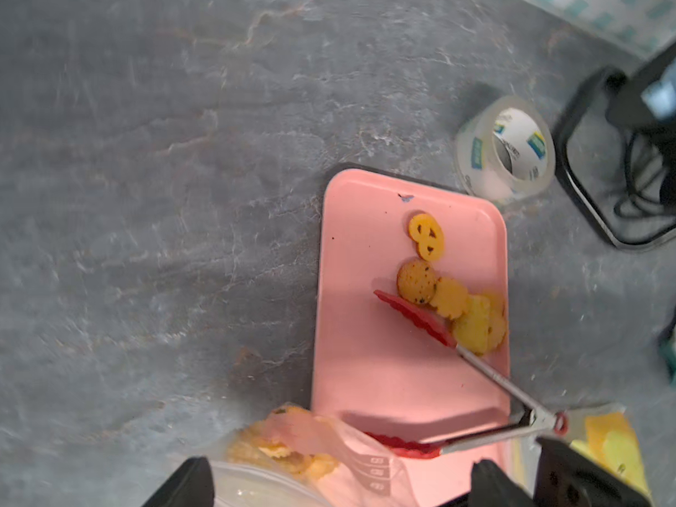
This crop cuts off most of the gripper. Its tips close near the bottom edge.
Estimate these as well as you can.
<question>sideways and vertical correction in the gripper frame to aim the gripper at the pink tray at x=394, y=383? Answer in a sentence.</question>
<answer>It's 2.2 inches to the right and 6.4 inches down in the gripper's frame.</answer>
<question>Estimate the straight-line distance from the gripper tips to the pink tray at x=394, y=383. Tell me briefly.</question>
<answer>Approximately 10.7 inches.</answer>
